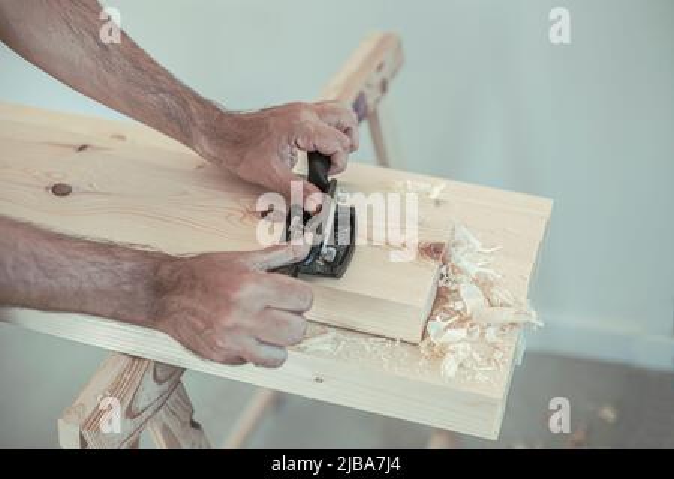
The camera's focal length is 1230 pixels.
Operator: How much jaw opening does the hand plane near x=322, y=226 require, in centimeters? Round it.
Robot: Around 5 centimeters, I'd say.
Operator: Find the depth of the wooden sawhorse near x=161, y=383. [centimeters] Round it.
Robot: The camera is 84 centimeters from the wooden sawhorse near x=161, y=383.
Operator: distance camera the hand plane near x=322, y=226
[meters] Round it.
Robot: I'd estimate 0.80 meters.
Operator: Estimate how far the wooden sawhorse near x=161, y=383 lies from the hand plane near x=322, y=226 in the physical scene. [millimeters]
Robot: They're about 157 millimeters apart.
